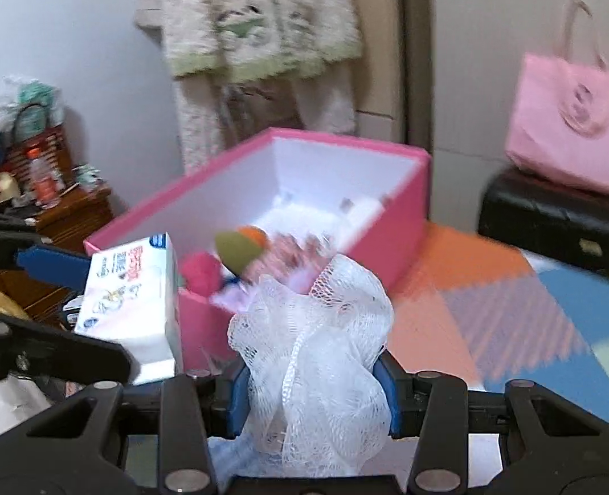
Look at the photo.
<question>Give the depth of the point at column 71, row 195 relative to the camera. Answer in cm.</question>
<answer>107.5 cm.</answer>
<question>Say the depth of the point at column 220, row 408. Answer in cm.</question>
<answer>The point at column 220, row 408 sits about 9.9 cm away.</answer>
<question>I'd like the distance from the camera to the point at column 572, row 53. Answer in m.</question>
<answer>Roughly 0.756 m.</answer>
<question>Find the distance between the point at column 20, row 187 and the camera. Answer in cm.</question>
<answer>It's about 105.5 cm away.</answer>
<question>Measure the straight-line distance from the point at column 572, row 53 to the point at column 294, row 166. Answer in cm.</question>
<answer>I'd say 75.3 cm.</answer>
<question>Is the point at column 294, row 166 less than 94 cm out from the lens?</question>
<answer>Yes</answer>
